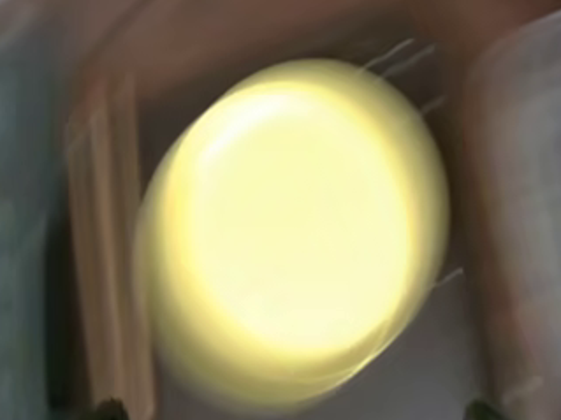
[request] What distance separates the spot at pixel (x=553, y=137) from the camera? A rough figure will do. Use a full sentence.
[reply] Seen from the camera, the spot at pixel (x=553, y=137) lies at a depth of 0.27 m.
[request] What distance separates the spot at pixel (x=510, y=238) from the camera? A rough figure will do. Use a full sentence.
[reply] Seen from the camera, the spot at pixel (x=510, y=238) lies at a depth of 0.28 m.
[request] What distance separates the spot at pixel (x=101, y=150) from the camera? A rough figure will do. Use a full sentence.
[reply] Seen from the camera, the spot at pixel (x=101, y=150) lies at a depth of 0.43 m.
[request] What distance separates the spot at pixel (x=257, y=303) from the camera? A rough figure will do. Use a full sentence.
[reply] Seen from the camera, the spot at pixel (x=257, y=303) lies at a depth of 0.35 m.
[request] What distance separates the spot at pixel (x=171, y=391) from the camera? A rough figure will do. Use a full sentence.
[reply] Seen from the camera, the spot at pixel (x=171, y=391) lies at a depth of 0.38 m.
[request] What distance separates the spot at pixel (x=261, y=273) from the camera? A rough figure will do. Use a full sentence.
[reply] Seen from the camera, the spot at pixel (x=261, y=273) lies at a depth of 0.35 m.
